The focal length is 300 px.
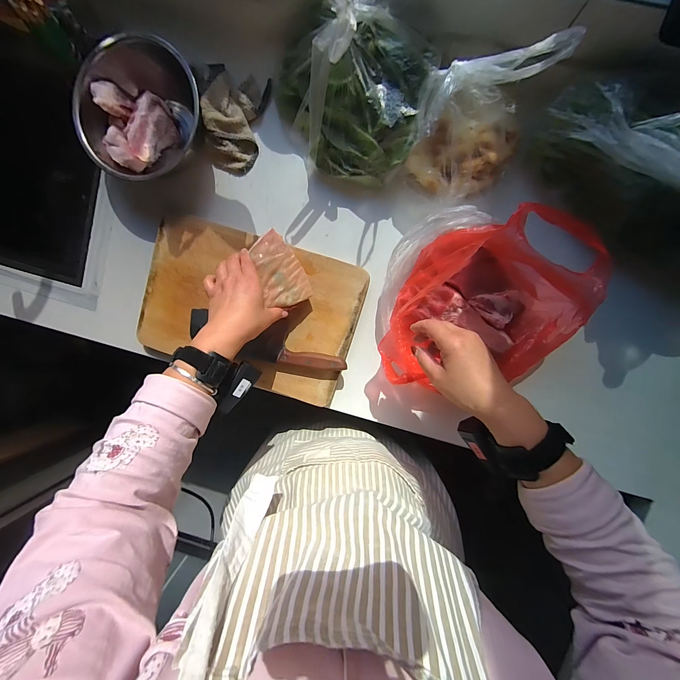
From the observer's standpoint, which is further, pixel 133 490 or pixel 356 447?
pixel 356 447

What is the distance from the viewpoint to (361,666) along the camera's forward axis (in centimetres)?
19.2

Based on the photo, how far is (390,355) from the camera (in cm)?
48.6

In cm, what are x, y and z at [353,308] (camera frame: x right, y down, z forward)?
(2.3, -5.3, 50.3)

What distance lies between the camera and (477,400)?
30.0 centimetres

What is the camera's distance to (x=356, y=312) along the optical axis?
1.657 feet

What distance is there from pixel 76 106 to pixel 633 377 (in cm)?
100.7

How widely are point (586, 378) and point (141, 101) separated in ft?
2.905

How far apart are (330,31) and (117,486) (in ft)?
1.817

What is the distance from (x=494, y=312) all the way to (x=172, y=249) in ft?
1.822

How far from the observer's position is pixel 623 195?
421 millimetres

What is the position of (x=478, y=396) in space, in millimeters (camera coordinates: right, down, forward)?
(140, 57, 300)

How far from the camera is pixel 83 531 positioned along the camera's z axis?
0.783 ft

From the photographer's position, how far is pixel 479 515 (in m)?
0.450

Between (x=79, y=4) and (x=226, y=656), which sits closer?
(x=226, y=656)

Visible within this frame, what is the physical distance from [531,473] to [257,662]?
0.869ft

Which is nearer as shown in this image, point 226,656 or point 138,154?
point 226,656

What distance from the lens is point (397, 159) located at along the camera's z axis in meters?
0.439

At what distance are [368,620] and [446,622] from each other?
0.185ft

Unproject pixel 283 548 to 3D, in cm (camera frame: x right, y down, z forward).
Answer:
(-5.0, 18.5, 26.3)

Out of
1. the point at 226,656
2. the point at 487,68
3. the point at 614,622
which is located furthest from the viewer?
the point at 487,68

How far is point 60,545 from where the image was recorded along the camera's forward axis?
232 millimetres

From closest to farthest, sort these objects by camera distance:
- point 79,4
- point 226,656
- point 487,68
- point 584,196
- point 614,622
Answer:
point 226,656 < point 614,622 < point 487,68 < point 584,196 < point 79,4
